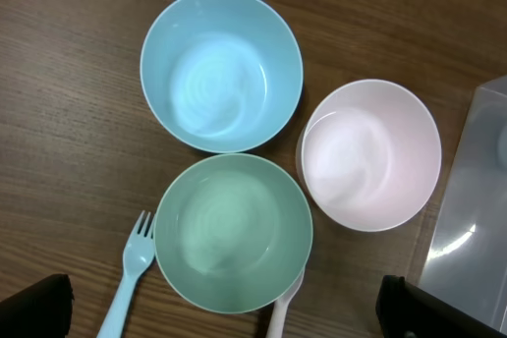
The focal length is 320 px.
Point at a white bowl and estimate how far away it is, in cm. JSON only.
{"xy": [368, 153], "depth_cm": 29.5}
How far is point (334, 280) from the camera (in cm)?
29.5
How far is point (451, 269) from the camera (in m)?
0.311
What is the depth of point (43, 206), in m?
0.260
